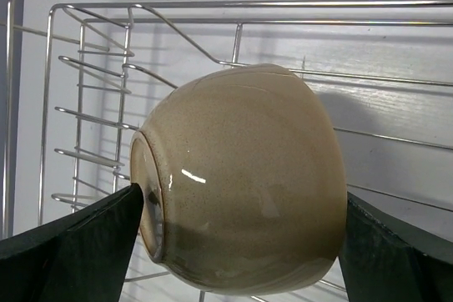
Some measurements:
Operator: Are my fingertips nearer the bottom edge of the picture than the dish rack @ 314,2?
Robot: Yep
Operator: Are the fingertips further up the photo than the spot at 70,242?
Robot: Yep
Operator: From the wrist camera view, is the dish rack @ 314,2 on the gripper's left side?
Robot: Nope
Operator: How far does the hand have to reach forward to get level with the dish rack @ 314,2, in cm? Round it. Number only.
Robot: 13
